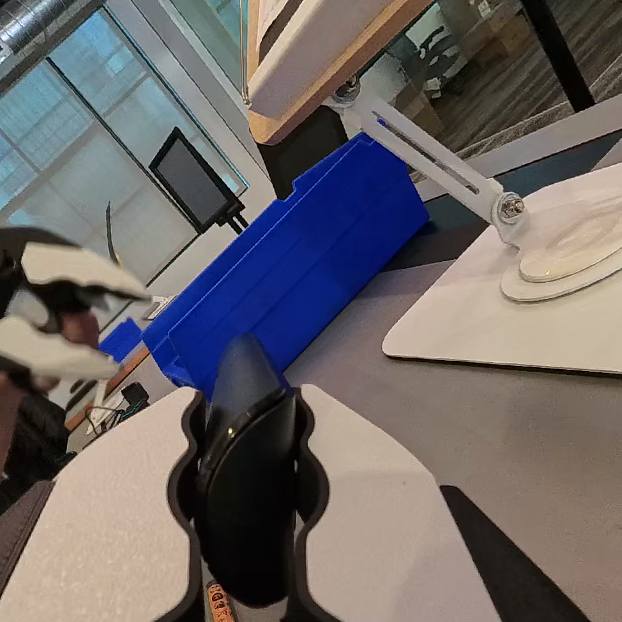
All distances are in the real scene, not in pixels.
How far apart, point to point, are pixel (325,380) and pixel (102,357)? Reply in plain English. The segment joining pixel (325,380) and pixel (102,357) has a length of 6.8 inches.
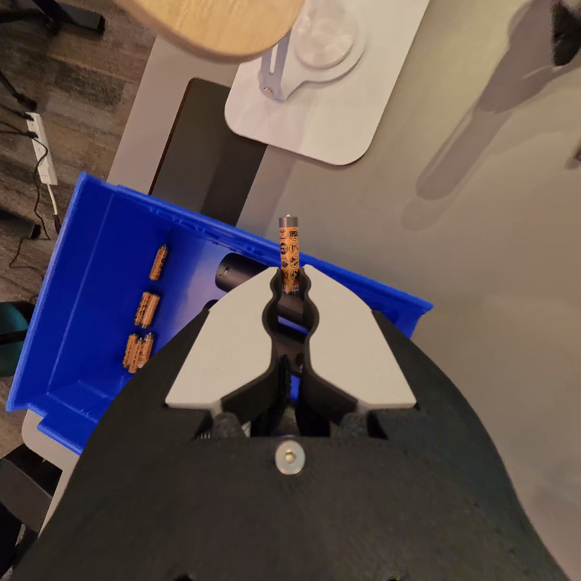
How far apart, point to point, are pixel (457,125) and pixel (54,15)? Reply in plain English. The segment joining pixel (457,125) and pixel (54,15) has a length of 78.4 inches.
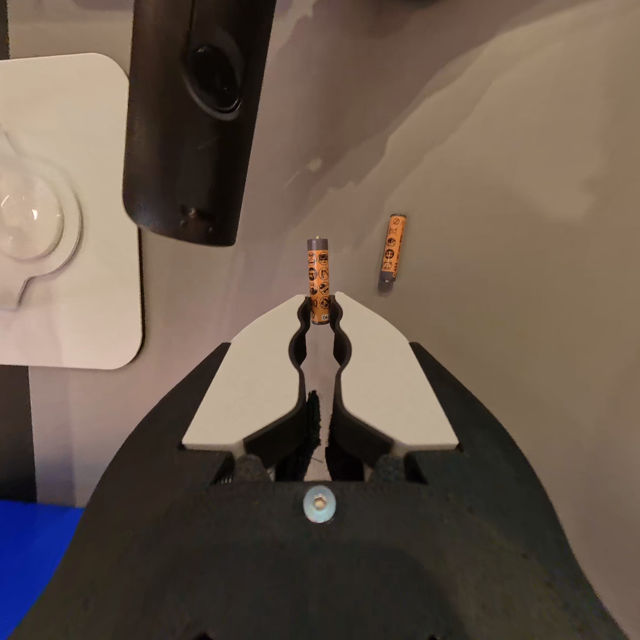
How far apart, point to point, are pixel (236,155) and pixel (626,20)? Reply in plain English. The segment joining pixel (236,155) and pixel (626,20) has a length of 9.7 inches.
